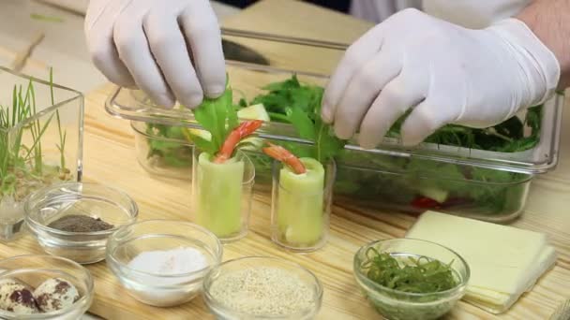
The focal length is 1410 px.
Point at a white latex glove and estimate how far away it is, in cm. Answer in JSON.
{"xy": [437, 77], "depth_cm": 87.4}
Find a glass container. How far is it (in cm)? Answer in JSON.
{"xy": [78, 206], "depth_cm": 91.6}
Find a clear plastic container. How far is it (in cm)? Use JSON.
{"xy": [361, 167], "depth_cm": 94.0}
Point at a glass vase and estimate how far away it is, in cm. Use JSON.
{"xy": [301, 207], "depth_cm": 90.3}
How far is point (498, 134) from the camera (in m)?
0.968
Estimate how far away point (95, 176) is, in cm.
97.5
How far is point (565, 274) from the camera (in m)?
0.903
